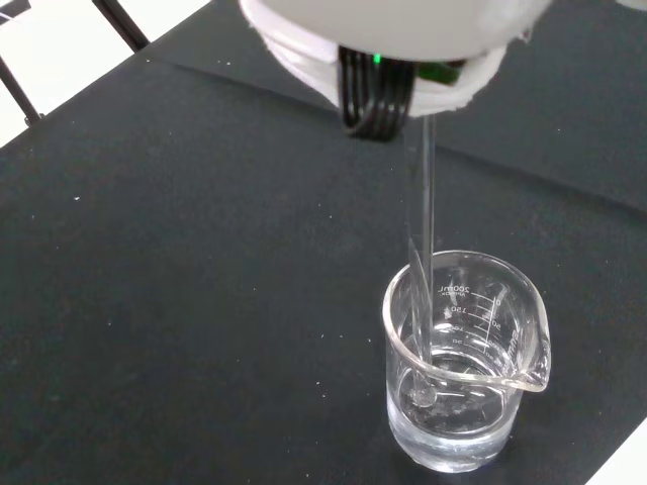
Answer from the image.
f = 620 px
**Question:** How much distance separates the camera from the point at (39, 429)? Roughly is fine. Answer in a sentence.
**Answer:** From the viewpoint of this photo, the point at (39, 429) is 35 centimeters away.

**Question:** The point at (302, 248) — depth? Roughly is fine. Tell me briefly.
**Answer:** The camera depth at the point at (302, 248) is 42 centimeters.

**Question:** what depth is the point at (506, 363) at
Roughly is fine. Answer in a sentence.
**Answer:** The distance between the lens and the point at (506, 363) is 31 centimeters.

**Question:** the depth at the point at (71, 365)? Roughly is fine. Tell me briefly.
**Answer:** The depth of the point at (71, 365) is 37 centimeters.

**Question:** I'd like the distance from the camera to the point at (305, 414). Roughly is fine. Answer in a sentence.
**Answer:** The camera's distance to the point at (305, 414) comes out to 34 centimeters.

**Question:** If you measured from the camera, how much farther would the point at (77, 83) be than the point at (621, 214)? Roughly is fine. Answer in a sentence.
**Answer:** From the viewpoint, the point at (77, 83) is farther than the point at (621, 214) by approximately 106 centimeters.

